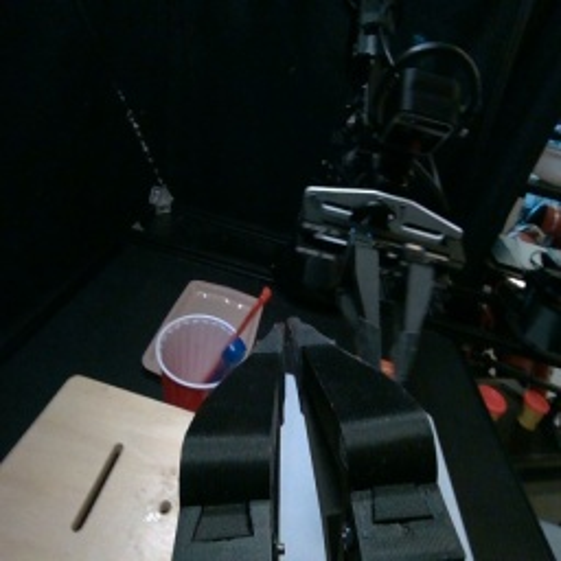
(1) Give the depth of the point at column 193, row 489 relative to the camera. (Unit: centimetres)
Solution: ~7.0 cm.
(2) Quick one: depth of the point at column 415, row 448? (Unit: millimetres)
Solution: ~71 mm.
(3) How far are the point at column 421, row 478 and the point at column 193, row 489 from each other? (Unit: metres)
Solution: ~0.047 m.
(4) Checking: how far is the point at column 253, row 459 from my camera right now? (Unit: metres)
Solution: ~0.071 m.
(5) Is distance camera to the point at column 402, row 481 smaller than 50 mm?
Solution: No.
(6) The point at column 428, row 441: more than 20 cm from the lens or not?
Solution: No.
